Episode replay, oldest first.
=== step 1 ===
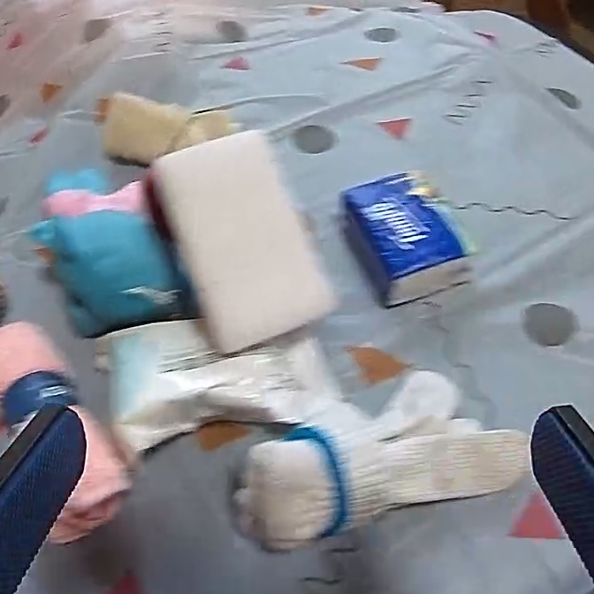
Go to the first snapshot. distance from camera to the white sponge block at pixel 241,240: 247 millimeters
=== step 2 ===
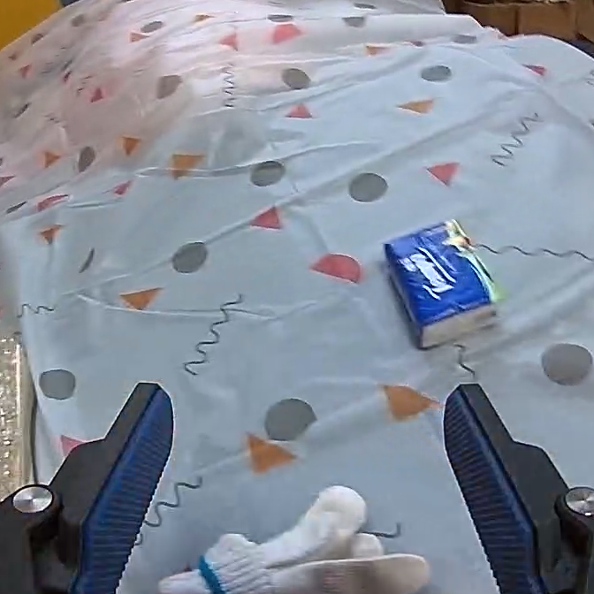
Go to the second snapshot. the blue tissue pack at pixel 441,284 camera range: 317 millimeters
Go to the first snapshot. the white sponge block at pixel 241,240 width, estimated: 60 millimeters
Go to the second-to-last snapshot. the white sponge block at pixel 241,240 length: 99 millimeters
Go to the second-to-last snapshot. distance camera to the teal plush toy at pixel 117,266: 261 millimeters
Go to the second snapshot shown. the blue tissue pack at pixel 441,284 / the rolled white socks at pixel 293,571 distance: 183 millimeters
